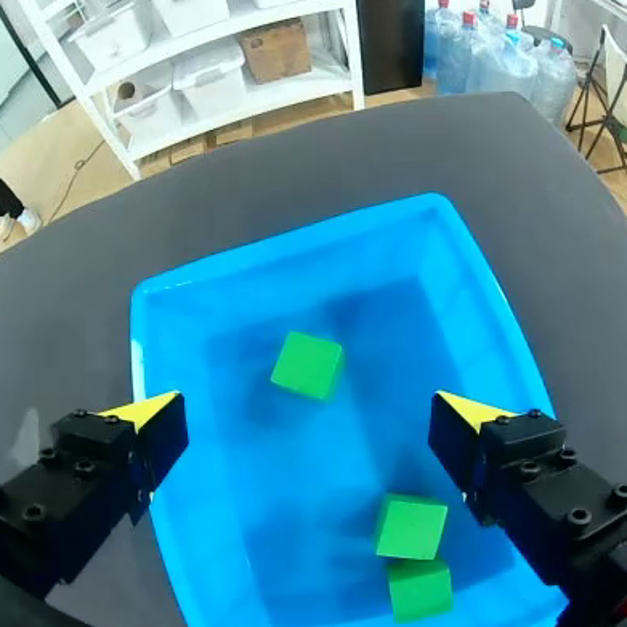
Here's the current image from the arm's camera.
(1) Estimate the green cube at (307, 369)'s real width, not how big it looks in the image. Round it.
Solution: Best guess: 3 cm.
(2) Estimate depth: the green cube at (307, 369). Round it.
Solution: It's 17 cm away.
